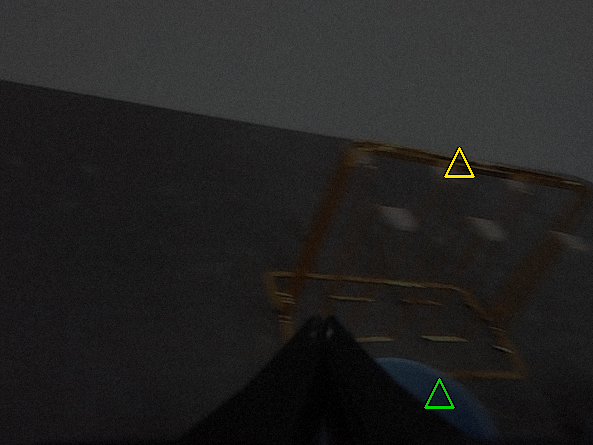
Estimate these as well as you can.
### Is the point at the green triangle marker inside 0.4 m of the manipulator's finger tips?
Yep

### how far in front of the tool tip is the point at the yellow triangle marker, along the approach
Approximately 0.283 m

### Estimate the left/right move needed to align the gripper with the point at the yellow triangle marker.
0.102 m right

